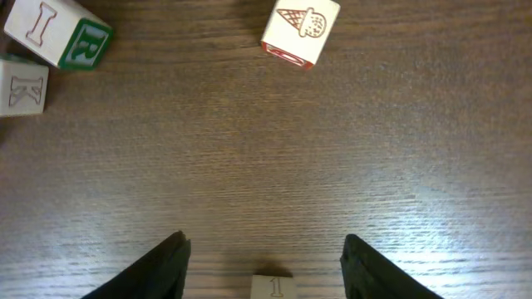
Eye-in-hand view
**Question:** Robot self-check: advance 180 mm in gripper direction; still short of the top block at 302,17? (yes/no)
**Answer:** No.

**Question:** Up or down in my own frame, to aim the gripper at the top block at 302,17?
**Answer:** Up.

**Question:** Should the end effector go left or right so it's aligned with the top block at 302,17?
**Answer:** right

